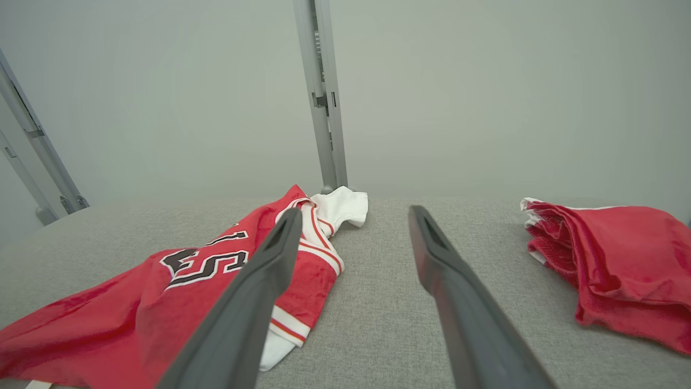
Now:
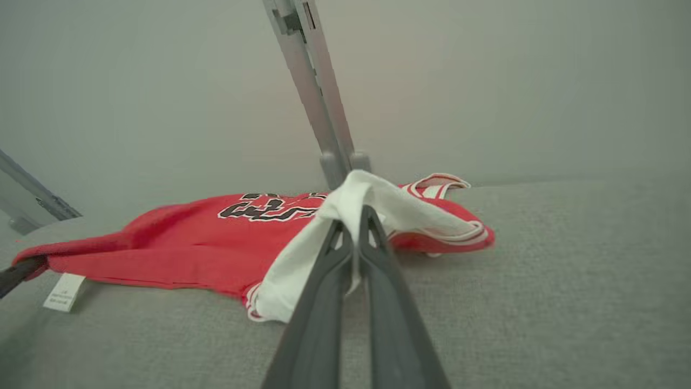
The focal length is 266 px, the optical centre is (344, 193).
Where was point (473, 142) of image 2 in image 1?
[444, 176]
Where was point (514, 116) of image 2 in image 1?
[470, 160]
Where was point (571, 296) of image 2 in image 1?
[472, 217]
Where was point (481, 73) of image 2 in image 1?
[447, 130]
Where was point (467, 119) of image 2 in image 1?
[439, 159]
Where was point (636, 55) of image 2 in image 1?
[542, 126]
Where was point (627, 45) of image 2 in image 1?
[535, 119]
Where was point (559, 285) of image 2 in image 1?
[468, 214]
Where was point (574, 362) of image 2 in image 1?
[468, 233]
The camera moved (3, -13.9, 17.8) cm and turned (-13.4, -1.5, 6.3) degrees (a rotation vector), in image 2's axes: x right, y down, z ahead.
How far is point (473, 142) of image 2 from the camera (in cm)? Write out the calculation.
Same point in image 1: (444, 176)
Lens distortion: small
Without the rotation = (444, 176) rotated by (13.4, 1.5, -6.3) degrees = (451, 99)
Disparity in y = 99 - 142 = -43 px
Pixels from centre = 99 - 193 = -94 px
Depth = (focal length * move down - pixels from centre * move ahead) / disparity = (266 * (-13.9) - (-94) * 17.8) / (-43) = (-3697.4 - (-1673.2)) / (-43) = -2024.2 / (-43) = 47.1 cm
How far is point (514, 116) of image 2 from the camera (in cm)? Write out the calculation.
Same point in image 1: (470, 160)
Lens distortion: small
Without the rotation = (470, 160) rotated by (13.4, 1.5, -6.3) degrees = (479, 77)
Disparity in y = 77 - 116 = -39 px
Pixels from centre = 77 - 193 = -116 px
Depth = (focal length * move down - pixels from centre * move ahead) / disparity = (266 * (-13.9) - (-116) * 17.8) / (-39) = (-3697.4 - (-2064.8)) / (-39) = -1632.6 / (-39) = 41.9 cm
